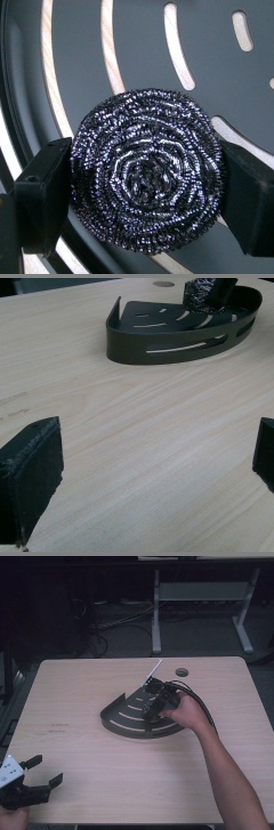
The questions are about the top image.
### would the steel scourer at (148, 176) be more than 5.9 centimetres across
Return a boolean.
false

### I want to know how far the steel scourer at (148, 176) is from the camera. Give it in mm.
68 millimetres

